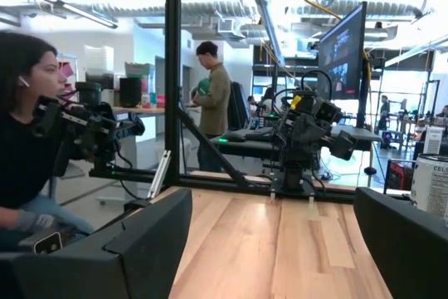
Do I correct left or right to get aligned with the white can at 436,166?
Easy: right.

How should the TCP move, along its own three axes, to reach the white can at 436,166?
The gripper should go 24.7 cm right, 9.5 cm down and 24.5 cm forward.

